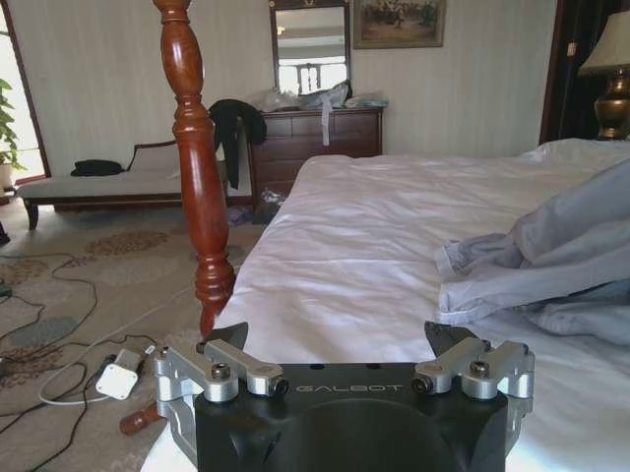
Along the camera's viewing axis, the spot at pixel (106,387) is 1.20 m out.
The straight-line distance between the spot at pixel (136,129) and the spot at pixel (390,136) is 2.51 m.
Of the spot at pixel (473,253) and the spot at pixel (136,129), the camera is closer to the spot at pixel (473,253).
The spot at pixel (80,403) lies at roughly 1.22 m from the camera.
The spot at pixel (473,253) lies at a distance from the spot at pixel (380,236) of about 0.20 m.
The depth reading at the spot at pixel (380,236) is 0.68 m.
